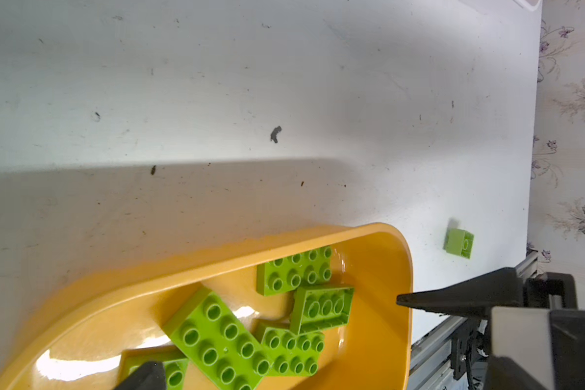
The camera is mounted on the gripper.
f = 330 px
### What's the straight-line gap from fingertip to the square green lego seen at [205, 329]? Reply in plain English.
Right now, the square green lego seen at [205, 329] is 12.4 cm from the gripper tips.

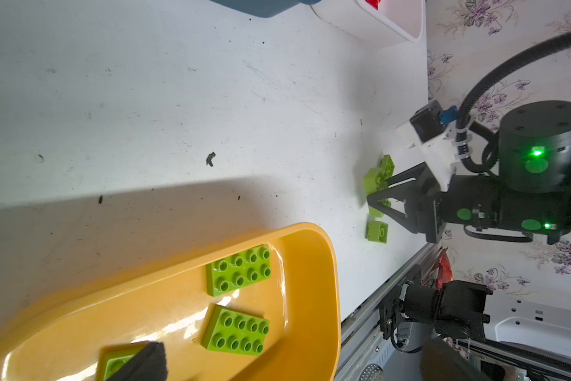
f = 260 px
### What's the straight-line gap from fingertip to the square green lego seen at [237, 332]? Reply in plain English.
Right now, the square green lego seen at [237, 332] is 16.7 cm from the gripper tips.

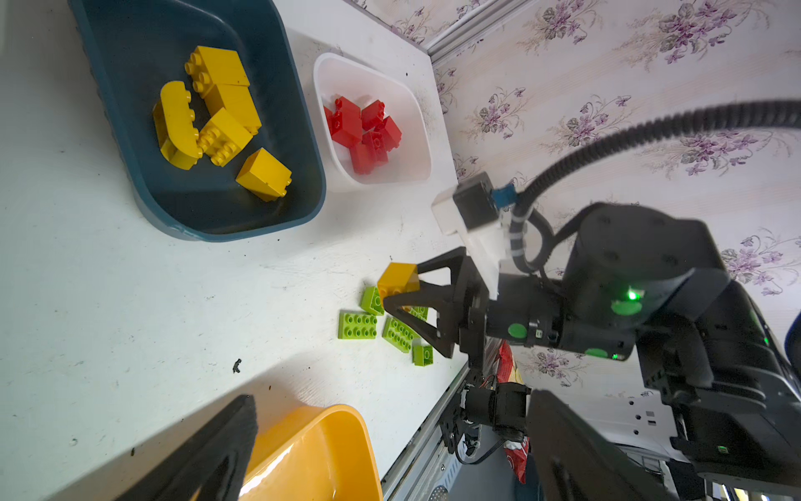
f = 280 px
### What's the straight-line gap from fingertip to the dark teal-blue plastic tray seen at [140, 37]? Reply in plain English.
Right now, the dark teal-blue plastic tray seen at [140, 37] is 35.7 cm from the gripper tips.

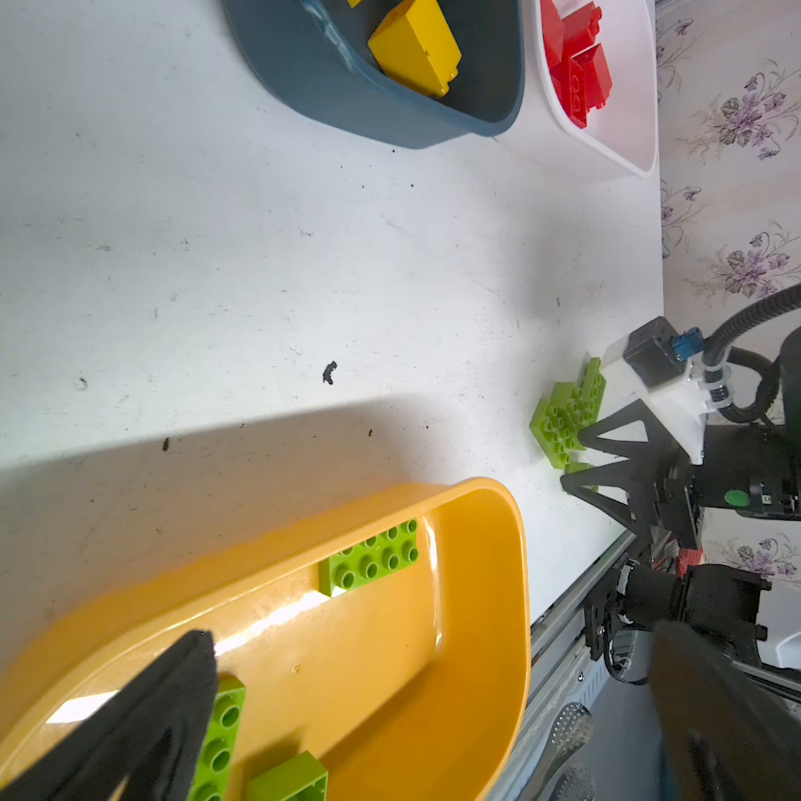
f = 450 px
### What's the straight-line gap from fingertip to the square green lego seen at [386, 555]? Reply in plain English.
Right now, the square green lego seen at [386, 555] is 16.7 cm from the gripper tips.

